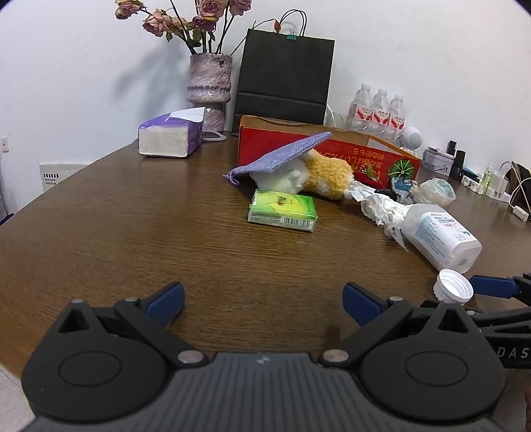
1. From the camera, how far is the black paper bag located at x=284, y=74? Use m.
0.600 meters
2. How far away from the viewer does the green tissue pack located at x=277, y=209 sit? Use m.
0.243 meters
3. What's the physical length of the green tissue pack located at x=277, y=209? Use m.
0.067 meters
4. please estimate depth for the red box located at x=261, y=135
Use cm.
35.2 centimeters
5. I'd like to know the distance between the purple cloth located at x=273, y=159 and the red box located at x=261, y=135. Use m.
0.116 meters
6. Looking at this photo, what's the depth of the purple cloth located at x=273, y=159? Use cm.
25.6 centimeters
